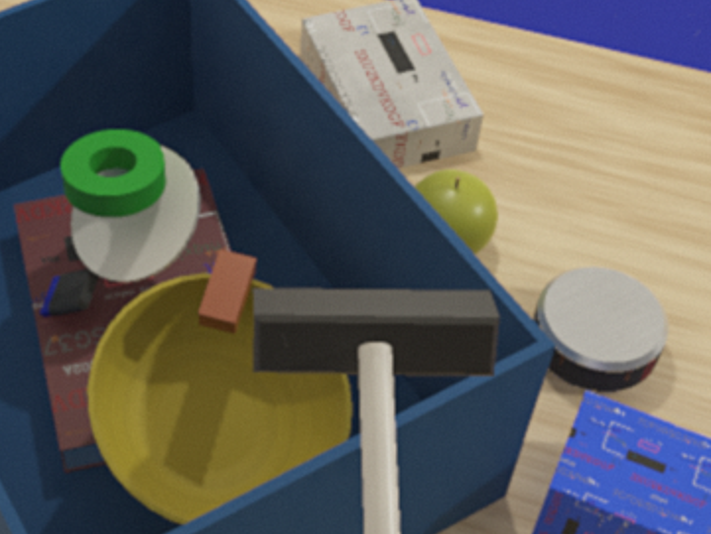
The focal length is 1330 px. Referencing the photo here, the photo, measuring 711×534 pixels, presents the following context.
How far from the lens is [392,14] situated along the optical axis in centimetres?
108.4

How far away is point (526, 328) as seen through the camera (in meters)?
0.75

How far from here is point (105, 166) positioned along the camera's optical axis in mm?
872

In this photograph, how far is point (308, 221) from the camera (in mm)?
950

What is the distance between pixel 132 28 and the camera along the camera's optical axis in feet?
3.12

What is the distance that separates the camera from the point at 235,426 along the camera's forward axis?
0.85 m

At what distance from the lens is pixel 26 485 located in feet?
2.78

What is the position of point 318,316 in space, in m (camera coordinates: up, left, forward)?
(-0.018, 0.014, 0.499)

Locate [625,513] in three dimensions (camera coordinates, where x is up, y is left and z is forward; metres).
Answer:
(-0.140, -0.152, 0.803)

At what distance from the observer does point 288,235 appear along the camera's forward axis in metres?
0.99

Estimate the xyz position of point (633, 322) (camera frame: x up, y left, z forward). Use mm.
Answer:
(-36, -181, 923)

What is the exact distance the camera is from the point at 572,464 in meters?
0.82
